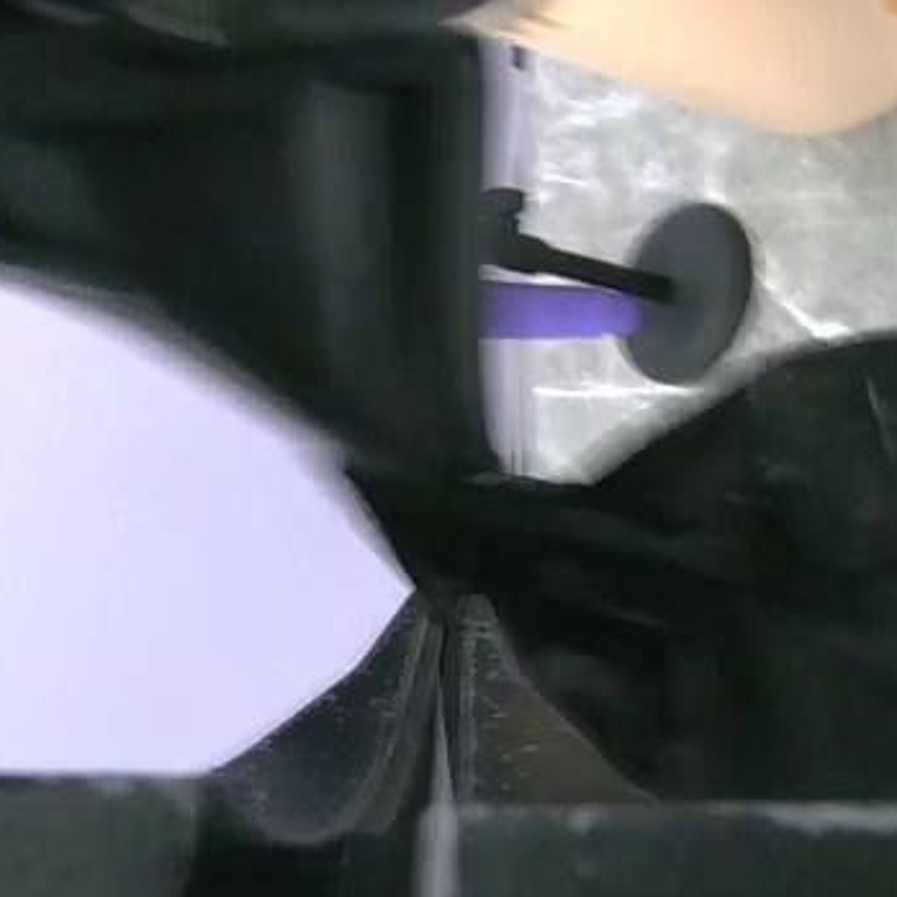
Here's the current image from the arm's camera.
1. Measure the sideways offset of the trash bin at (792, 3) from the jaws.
129 millimeters to the right
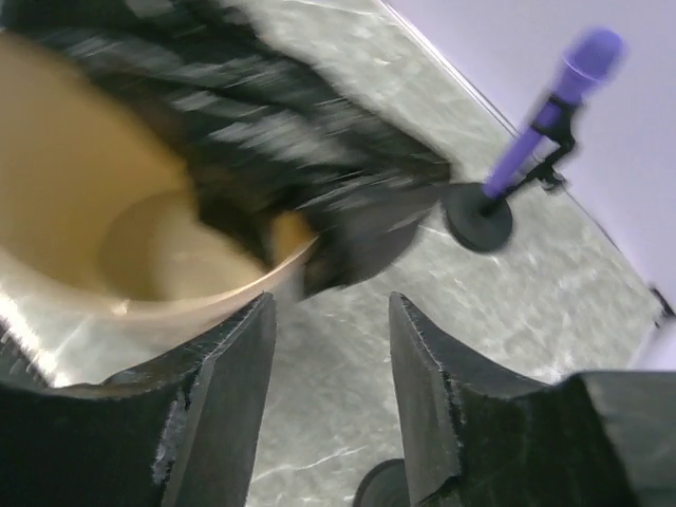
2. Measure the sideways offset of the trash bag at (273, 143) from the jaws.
37 millimeters to the left
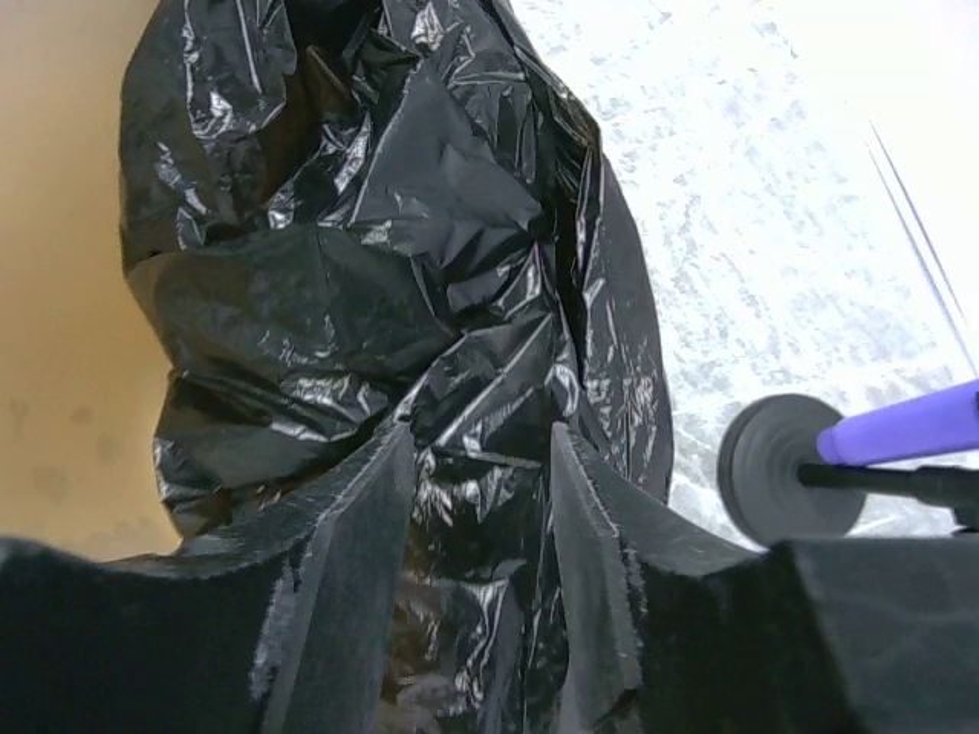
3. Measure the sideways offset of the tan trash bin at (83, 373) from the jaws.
199 millimeters to the left
